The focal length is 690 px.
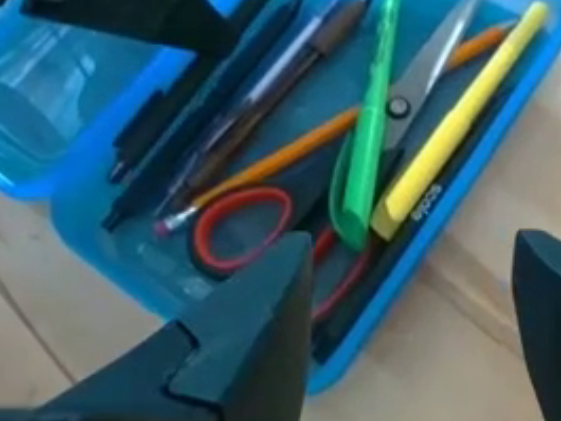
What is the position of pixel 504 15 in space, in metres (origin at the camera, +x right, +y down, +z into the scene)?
(0.105, -0.091, 0.307)

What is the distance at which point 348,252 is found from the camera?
27.5cm

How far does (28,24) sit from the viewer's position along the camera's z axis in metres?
0.376

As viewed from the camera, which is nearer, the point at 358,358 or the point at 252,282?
the point at 252,282

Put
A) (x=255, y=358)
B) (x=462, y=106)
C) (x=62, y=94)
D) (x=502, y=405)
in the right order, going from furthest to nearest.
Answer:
1. (x=62, y=94)
2. (x=462, y=106)
3. (x=502, y=405)
4. (x=255, y=358)

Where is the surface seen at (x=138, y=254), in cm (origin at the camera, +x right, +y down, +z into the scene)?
(-5.9, 1.8, 30.4)

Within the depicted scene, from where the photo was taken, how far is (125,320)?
0.297 m

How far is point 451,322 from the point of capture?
0.867 ft

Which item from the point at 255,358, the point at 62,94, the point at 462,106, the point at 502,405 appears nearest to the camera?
the point at 255,358

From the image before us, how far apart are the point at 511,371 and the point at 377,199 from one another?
82 millimetres

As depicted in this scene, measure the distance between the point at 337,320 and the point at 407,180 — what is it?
0.197 feet

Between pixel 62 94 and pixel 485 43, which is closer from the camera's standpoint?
pixel 485 43

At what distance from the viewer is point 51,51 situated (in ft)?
1.197

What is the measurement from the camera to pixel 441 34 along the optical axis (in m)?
0.304

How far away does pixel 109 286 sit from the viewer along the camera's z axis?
305mm

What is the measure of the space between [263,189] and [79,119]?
10.8 centimetres

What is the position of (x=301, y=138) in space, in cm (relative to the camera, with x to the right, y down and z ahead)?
(1.0, -3.1, 29.7)

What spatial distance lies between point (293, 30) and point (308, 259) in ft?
0.830

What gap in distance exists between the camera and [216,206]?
295 mm

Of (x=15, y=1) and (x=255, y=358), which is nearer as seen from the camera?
(x=255, y=358)

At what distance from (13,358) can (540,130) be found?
24.1 cm

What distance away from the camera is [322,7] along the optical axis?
0.329 m

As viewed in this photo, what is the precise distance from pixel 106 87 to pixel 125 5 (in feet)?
0.340
